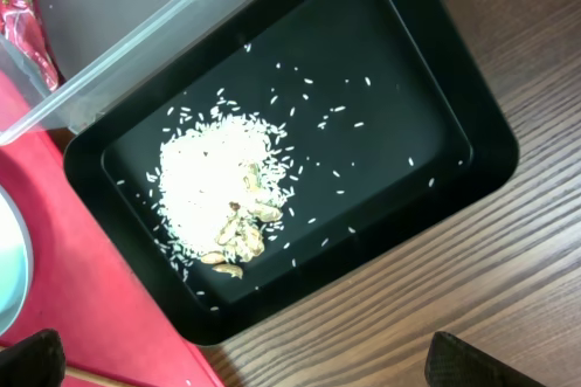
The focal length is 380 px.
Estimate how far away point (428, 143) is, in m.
0.279
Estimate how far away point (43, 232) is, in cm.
32.8
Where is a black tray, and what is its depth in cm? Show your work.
Position in the image: (386, 41)
Edges: (114, 241), (463, 46)
Apparent size = √((463 − 114)² + (241 − 46)²) = 400 px
Real size ≈ 27.3 cm
Depth = focal length × real size ÷ apparent size = 380 × 27.3 ÷ 400 = 25.9 cm
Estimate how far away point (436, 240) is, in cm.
29.6
